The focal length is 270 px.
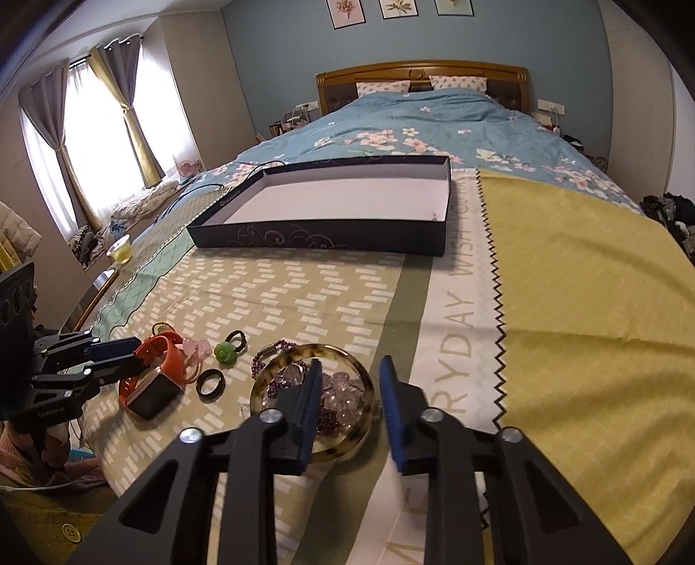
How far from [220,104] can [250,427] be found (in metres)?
3.081

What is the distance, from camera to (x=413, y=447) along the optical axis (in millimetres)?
69

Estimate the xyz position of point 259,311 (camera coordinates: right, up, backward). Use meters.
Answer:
(-0.069, -0.008, -0.199)

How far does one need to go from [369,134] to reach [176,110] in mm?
2273

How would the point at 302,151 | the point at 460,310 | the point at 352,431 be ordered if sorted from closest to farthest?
1. the point at 352,431
2. the point at 460,310
3. the point at 302,151

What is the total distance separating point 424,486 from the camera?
0.302ft

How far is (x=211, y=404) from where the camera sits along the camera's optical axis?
14.5 centimetres

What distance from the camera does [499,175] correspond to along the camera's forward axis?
0.286 m

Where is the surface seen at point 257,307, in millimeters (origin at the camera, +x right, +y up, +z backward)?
(-72, -5, -203)

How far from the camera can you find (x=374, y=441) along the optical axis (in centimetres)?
11.6

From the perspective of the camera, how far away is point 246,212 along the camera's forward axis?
348 mm

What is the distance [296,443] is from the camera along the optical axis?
7.0cm

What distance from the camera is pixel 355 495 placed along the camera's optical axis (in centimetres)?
9.4

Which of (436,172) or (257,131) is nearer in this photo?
(436,172)

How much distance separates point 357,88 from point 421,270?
236.2 cm

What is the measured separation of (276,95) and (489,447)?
3.099 m

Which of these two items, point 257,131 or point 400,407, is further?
point 257,131
